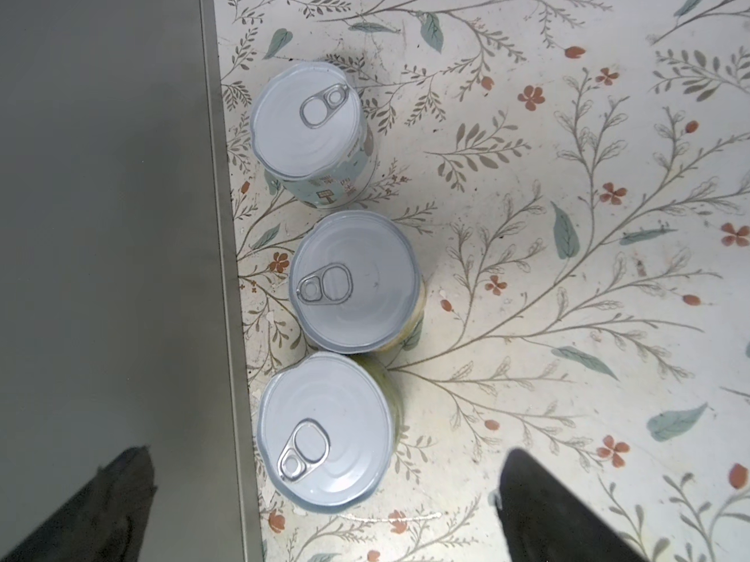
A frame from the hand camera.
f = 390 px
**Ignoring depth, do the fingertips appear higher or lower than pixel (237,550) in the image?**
Higher.

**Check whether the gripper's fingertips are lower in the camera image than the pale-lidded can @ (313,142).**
Yes.

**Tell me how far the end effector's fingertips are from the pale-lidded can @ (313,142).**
About 18.6 cm.

